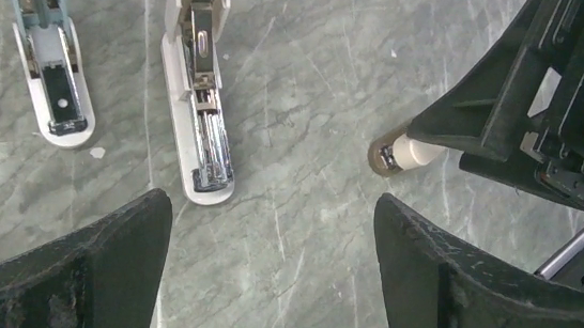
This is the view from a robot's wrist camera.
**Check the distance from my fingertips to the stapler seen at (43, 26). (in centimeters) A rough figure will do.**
16 centimeters.

